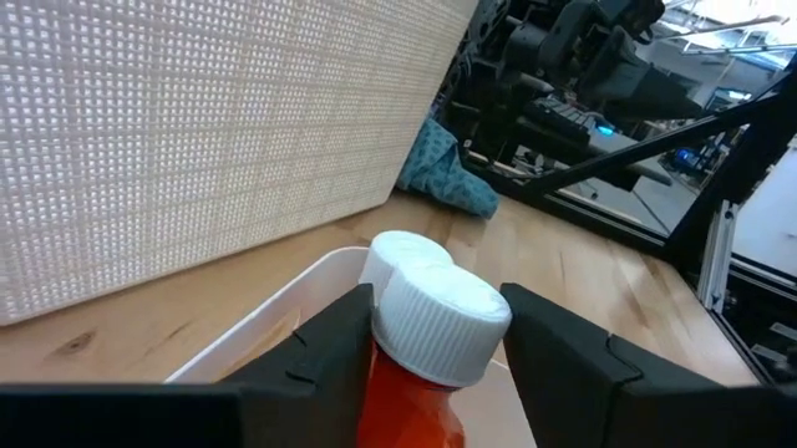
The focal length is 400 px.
**Question:** How far do I shift left or right to line up with the ribbed white cap at (430, 342)? Use a full sentence.
**Answer:** The side offset from the fingertips to the ribbed white cap at (430, 342) works out to 0.4 centimeters left.

